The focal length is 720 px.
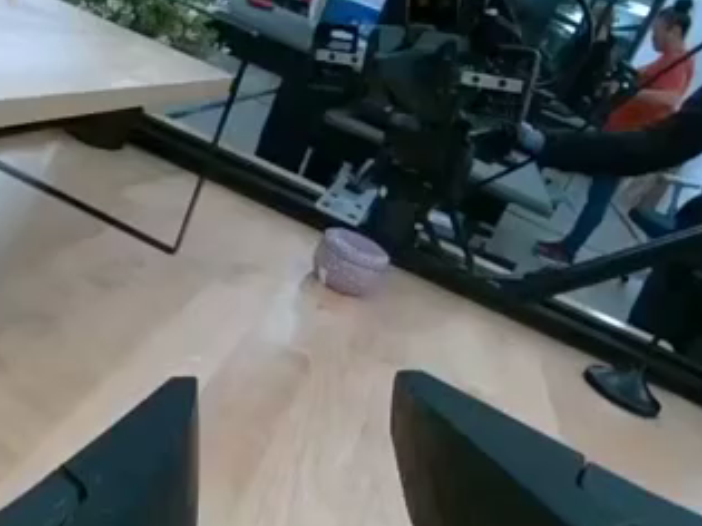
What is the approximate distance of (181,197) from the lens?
0.682 meters

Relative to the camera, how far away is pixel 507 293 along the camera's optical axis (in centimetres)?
76.9

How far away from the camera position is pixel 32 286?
425 mm

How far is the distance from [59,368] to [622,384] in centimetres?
52.0

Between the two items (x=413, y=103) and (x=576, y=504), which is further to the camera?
(x=413, y=103)

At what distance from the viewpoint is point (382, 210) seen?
771 mm

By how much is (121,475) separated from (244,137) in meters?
1.094

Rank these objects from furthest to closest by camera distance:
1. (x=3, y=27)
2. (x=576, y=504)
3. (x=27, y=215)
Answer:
(x=27, y=215) > (x=3, y=27) > (x=576, y=504)

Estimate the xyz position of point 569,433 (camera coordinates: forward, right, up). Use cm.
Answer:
(57.2, 15.9, -12.8)

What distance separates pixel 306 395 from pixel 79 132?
0.426m

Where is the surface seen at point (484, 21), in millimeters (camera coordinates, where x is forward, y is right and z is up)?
(616, 105, 197)

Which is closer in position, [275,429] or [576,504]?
[576,504]

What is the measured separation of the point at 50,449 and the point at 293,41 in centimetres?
88.6

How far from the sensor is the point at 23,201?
0.528 m

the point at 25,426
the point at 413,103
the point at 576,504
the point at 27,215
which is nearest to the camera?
the point at 576,504

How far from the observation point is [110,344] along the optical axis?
40.7 cm

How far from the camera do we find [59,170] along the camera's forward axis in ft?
2.022

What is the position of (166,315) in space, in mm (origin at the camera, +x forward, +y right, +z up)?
(467, -124, -35)

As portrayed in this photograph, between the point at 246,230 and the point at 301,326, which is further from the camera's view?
the point at 246,230

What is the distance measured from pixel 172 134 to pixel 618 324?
52.9cm

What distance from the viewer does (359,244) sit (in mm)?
647

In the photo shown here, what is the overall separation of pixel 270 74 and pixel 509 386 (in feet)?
2.243

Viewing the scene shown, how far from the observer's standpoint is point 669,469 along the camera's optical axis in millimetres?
593
